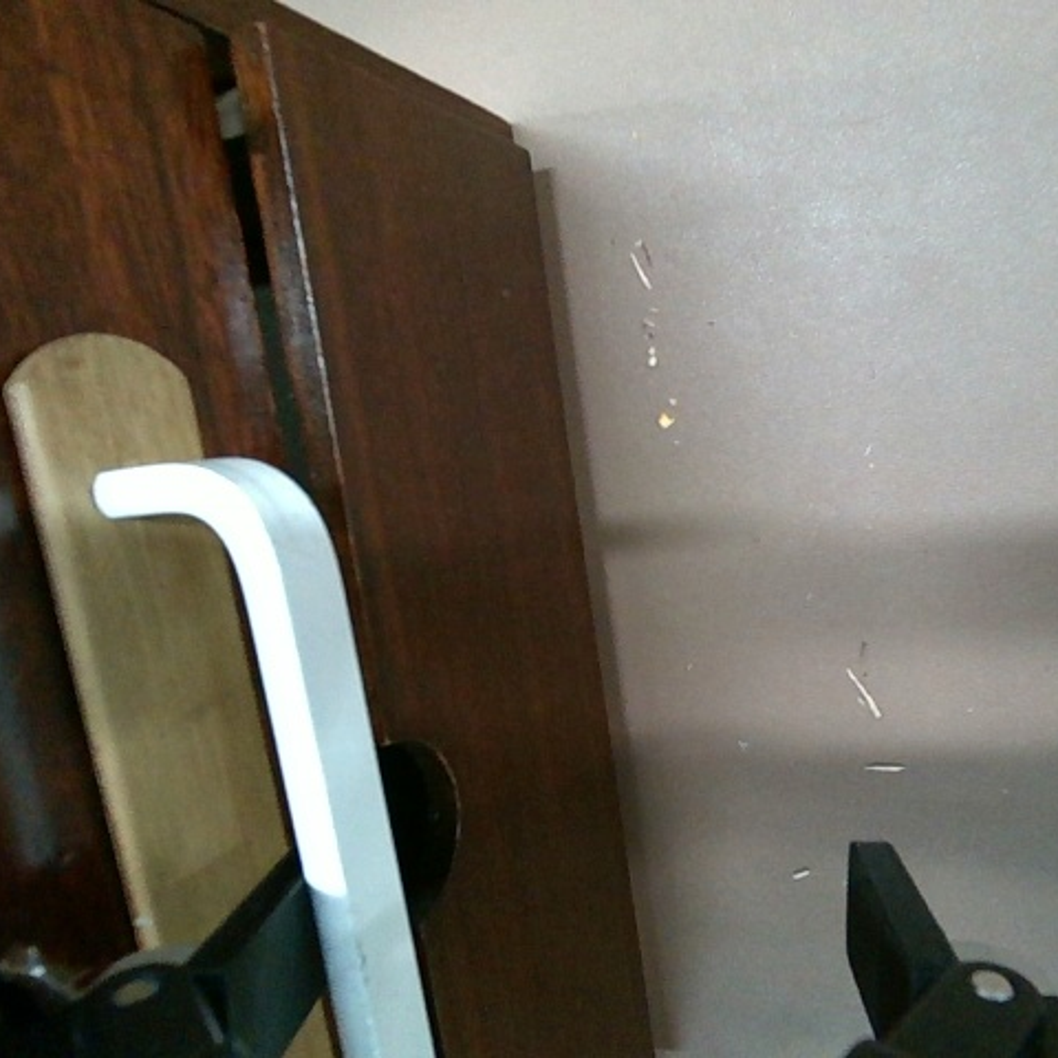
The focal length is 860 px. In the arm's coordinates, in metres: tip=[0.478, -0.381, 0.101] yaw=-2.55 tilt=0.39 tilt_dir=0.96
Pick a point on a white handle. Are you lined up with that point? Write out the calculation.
White handle: at (272, 530)
Where the gripper would land: (747, 663)
Error right in the picture: about -0.030 m
Error up in the picture: about 0.072 m
Picture right, in the arm's axes = (cos(yaw), sin(yaw)) = (cos(-2.55), sin(-2.55)) = (-0.830, -0.558)
Picture up, in the arm's axes = (-sin(yaw), cos(yaw)) = (0.558, -0.830)
Move = error right * picture right + error up * picture up = -0.030 * (-0.830, -0.558) + 0.072 * (0.558, -0.830) = (0.065, -0.043) m
New position = tip + move = (0.478, -0.381) + (0.065, -0.043) = (0.543, -0.424) m
Distance to move = sqrt(0.065^2 + (-0.043)^2) = 0.078 m
Lined up (within 0.02 m)? 0.078 >= 0.02, so no
